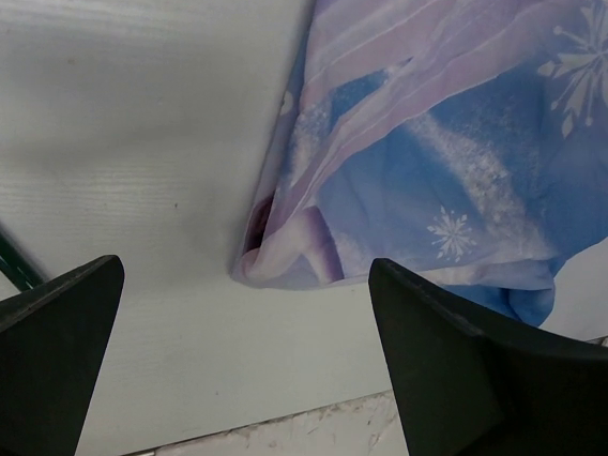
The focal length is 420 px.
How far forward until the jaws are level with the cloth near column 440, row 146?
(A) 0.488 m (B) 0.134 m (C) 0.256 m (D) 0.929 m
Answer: B
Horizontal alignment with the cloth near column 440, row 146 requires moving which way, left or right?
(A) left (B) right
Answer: B
